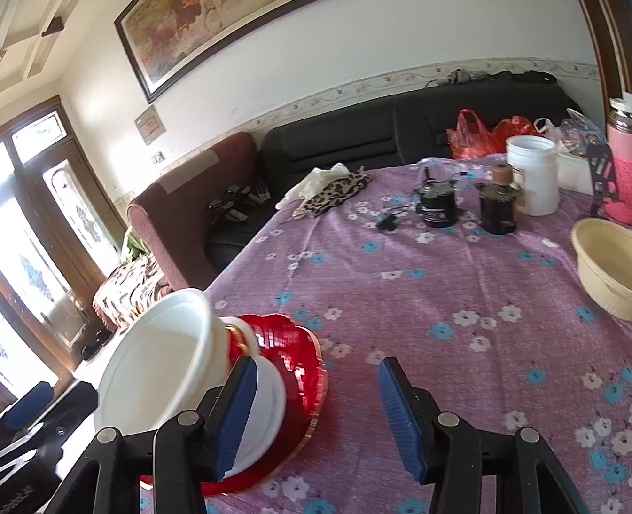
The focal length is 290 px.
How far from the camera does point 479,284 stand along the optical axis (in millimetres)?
283

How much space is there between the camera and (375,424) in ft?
0.669

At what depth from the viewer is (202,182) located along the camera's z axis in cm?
139.9

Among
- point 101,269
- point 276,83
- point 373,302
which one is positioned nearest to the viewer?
point 373,302

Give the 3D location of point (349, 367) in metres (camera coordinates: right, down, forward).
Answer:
(0.033, 0.106, 0.263)

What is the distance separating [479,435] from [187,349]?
0.728ft

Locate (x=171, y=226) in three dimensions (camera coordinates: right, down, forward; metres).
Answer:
(-0.680, -0.155, 1.241)

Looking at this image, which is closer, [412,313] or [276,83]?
[412,313]

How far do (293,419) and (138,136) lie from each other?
276.0 cm

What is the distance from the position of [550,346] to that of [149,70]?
2641 millimetres

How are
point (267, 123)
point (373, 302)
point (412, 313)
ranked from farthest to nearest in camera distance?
point (267, 123) > point (373, 302) > point (412, 313)

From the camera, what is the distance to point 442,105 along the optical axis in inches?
45.45

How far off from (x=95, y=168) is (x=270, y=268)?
10.851 feet

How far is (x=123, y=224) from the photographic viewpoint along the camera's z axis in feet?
9.066

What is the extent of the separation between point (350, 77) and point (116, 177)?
2546mm

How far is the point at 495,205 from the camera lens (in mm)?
322

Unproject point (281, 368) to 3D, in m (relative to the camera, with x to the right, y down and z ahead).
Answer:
(-0.032, 0.103, 0.251)

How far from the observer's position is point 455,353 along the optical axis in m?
0.231

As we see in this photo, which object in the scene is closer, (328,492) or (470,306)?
(328,492)

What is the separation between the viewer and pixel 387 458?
6.91 inches

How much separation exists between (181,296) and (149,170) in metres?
2.674

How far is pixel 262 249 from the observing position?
0.525 m

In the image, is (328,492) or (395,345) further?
(395,345)
